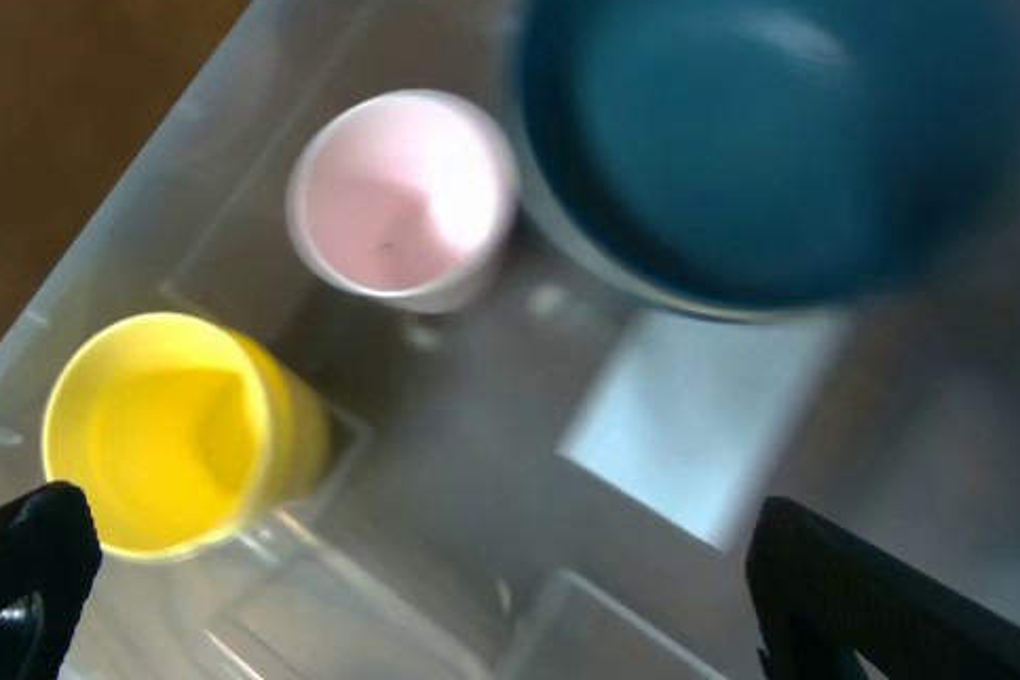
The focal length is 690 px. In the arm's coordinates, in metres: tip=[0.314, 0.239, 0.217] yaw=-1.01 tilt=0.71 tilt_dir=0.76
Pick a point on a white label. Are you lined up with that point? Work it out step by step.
White label: pixel (695, 427)
Going straight down, the gripper lands at: (494, 505)
Gap right in the picture ≈ 0.088 m
Gap up in the picture ≈ 0.033 m
Picture right, in the arm's axes = (cos(yaw), sin(yaw)) = (cos(-1.01), sin(-1.01)) = (0.532, -0.847)
Picture up, in the arm's axes = (-sin(yaw), cos(yaw)) = (0.847, 0.532)
Move = gap right × picture right + gap up × picture up = 0.088 × (0.532, -0.847) + 0.033 × (0.847, 0.532) = (0.075, -0.057) m
Goal = tip + move = (0.314, 0.239) + (0.075, -0.057) = (0.389, 0.182) m
Distance to move = √(0.075² + (-0.057)²) = 0.094 m
Lined up (within 0.02 m)? 0.094 ≥ 0.02, so no
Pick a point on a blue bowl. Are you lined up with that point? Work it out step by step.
Blue bowl: pixel (765, 100)
Going straight down, the gripper lands at: (494, 505)
Gap right in the picture ≈ 0.121 m
Gap up in the picture ≈ 0.168 m
Picture right, in the arm's axes = (cos(yaw), sin(yaw)) = (cos(-1.01), sin(-1.01)) = (0.532, -0.847)
Picture up, in the arm's axes = (-sin(yaw), cos(yaw)) = (0.847, 0.532)
Move = gap right × picture right + gap up × picture up = 0.121 × (0.532, -0.847) + 0.168 × (0.847, 0.532) = (0.207, -0.013) m
Goal = tip + move = (0.314, 0.239) + (0.207, -0.013) = (0.521, 0.226) m
Distance to move = √(0.207² + (-0.013)²) = 0.207 m
Lined up (within 0.02 m)? 0.207 ≥ 0.02, so no
